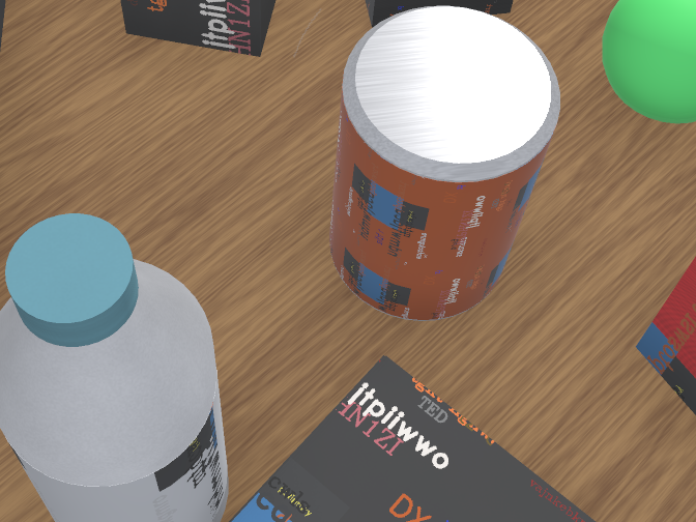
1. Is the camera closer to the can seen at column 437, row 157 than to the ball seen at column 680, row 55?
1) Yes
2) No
1)
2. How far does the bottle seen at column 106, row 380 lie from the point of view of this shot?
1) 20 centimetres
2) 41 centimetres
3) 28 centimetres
3)
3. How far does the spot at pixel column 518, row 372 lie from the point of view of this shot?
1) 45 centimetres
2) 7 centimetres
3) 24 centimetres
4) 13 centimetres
1)
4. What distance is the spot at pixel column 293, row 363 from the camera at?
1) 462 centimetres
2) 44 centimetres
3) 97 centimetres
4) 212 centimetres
2)
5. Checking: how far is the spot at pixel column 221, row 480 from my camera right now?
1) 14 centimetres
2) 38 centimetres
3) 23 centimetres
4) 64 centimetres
2)
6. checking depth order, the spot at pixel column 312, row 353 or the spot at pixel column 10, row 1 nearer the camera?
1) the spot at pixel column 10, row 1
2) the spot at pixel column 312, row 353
2)
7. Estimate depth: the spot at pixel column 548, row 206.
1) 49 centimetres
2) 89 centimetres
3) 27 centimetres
1)
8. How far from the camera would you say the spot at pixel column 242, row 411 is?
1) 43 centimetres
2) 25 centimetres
1)
